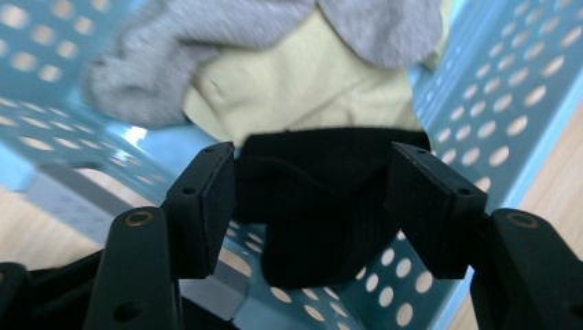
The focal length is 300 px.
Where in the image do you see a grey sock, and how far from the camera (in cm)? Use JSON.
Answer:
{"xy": [171, 57], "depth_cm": 15.7}

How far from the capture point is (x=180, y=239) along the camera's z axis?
2.92 inches

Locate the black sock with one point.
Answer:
(323,206)

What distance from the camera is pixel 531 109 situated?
0.405ft

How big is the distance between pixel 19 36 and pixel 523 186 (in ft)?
0.705

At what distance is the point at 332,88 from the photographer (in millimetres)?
180

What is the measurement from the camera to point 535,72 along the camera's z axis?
0.134m

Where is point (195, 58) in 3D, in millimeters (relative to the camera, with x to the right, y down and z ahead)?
(-53, -59, 165)

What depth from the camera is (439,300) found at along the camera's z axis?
4.28 inches

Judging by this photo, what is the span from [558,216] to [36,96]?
325 mm

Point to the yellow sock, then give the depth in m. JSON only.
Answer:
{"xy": [310, 90], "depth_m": 0.179}

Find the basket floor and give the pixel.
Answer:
(202, 140)

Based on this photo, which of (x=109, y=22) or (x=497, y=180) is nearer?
(x=497, y=180)

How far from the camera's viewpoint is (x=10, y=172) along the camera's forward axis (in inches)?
3.71

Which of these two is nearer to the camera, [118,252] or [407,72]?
[118,252]

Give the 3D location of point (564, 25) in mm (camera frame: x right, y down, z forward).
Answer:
(125, -64, 137)

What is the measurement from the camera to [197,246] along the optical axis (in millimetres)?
75

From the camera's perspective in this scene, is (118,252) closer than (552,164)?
Yes

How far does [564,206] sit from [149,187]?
26.2cm

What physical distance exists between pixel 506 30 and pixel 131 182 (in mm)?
223

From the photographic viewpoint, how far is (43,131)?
0.394ft
